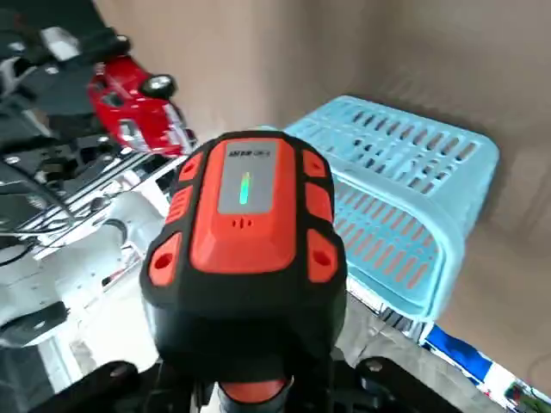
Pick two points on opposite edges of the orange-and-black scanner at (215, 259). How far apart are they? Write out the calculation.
Real size ≈ 6.5 cm
Endpoints: (143, 266), (343, 248)
Apparent size = √((343 − 143)² + (266 − 248)²) = 201 px
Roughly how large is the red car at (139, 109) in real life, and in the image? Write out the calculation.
Real size ≈ 6.0 cm
Endpoints: (120, 56), (154, 151)
Apparent size = √((154 − 120)² + (151 − 56)²) = 101 px
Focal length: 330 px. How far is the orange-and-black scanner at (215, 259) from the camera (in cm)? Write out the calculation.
Distance from the camera = focal length × real size ÷ apparent size = 330 × 6.5 ÷ 201 = 10.7 cm
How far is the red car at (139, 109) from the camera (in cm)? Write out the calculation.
Distance from the camera = focal length × real size ÷ apparent size = 330 × 6.0 ÷ 101 = 19.6 cm
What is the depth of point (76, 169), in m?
0.254
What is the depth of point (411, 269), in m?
0.478
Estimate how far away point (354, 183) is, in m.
0.346
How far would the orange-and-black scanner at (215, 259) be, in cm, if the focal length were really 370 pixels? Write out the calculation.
Distance from the camera = focal length × real size ÷ apparent size = 370 × 6.5 ÷ 201 = 12.0 cm
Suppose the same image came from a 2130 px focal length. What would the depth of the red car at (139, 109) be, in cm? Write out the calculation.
Distance from the camera = focal length × real size ÷ apparent size = 2130 × 6.0 ÷ 101 = 126.5 cm
